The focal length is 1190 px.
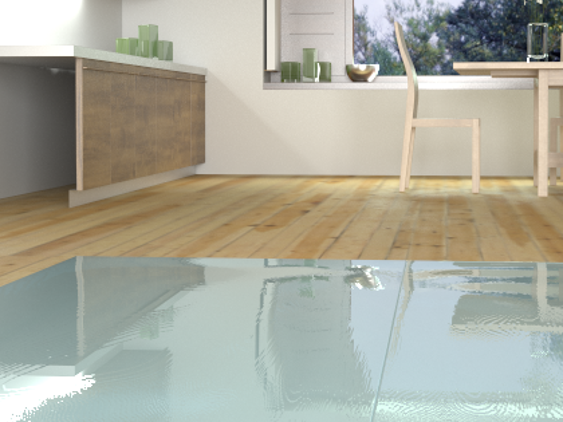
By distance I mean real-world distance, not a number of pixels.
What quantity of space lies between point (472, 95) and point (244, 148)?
175cm

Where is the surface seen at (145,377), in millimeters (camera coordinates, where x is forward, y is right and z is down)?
(2223, -250, 305)

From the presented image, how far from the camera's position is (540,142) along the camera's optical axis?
665 centimetres

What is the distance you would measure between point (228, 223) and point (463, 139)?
3.94 m

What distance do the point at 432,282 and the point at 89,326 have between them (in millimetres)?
1093

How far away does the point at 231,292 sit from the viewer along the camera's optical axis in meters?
3.22

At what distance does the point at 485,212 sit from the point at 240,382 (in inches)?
144

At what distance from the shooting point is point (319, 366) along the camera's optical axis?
230 centimetres

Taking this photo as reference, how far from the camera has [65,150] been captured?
7.70m

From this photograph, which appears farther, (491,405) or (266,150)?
(266,150)

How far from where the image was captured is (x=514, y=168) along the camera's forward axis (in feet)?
28.5

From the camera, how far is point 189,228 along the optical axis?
16.2 ft

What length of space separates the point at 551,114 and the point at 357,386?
6.83 m

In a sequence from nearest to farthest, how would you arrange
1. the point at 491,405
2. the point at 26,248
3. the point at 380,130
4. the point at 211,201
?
the point at 491,405, the point at 26,248, the point at 211,201, the point at 380,130

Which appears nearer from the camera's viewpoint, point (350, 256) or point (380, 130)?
point (350, 256)

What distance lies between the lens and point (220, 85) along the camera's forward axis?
894 cm

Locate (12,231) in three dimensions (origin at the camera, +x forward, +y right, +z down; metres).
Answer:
(4.86, -1.08, 0.08)

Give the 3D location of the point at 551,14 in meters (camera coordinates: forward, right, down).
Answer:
(8.98, 2.07, -1.51)

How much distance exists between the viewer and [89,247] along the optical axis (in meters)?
4.29

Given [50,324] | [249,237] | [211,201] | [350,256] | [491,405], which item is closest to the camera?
[491,405]

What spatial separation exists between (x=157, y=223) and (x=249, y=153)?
381cm

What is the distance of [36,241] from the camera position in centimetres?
447
